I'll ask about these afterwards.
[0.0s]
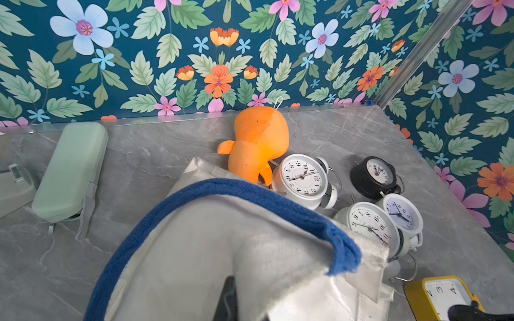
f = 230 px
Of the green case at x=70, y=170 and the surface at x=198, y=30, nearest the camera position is the green case at x=70, y=170.
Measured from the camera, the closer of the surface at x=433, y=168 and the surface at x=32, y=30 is the surface at x=32, y=30.
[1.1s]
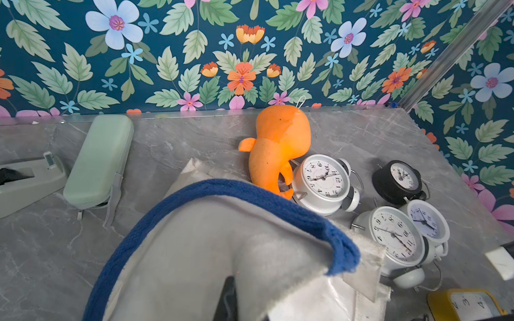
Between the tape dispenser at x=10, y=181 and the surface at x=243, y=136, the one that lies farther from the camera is the surface at x=243, y=136.
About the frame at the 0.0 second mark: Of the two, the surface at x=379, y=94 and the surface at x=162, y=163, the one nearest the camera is the surface at x=162, y=163.
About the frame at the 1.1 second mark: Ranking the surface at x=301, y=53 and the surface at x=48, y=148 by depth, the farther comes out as the surface at x=301, y=53.
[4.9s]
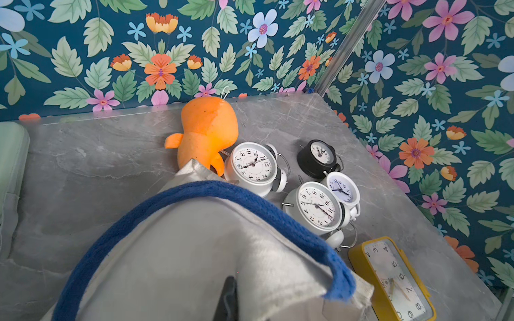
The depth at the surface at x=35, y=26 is 34 cm.
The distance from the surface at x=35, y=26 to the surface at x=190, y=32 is 25 cm.
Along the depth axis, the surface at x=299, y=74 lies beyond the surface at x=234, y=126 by 28 cm.
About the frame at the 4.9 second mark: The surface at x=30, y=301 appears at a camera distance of 28 cm.
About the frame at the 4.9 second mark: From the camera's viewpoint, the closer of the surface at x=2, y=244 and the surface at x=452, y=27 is the surface at x=2, y=244.
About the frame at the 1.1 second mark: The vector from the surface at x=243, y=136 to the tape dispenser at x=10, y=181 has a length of 41 cm.
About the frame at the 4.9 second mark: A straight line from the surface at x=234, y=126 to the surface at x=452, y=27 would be 56 cm long.
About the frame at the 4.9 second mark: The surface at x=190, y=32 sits 47 cm from the camera.
